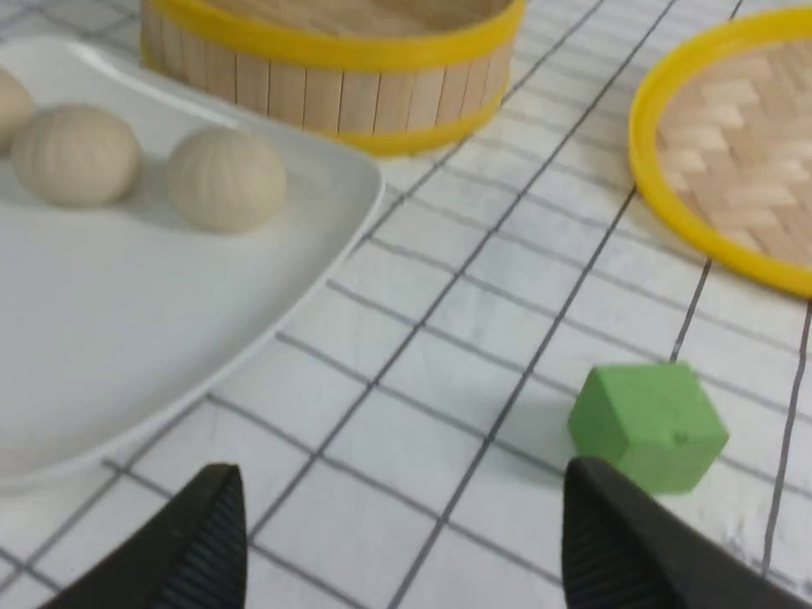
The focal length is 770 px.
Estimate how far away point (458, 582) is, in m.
0.235
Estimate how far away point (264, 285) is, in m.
0.317
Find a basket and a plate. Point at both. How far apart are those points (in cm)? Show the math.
Basket: at (379, 73), depth ≈ 37.4 cm
Plate: at (30, 322), depth ≈ 29.0 cm
Difference across the image ≈ 17.9 cm
Depth difference = 37.4 - 29.0 = 8.4 cm
Distance = √(difference across the image² + depth difference²) = √(17.9² + 8.4²) = 19.8 cm
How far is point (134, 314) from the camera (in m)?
0.298
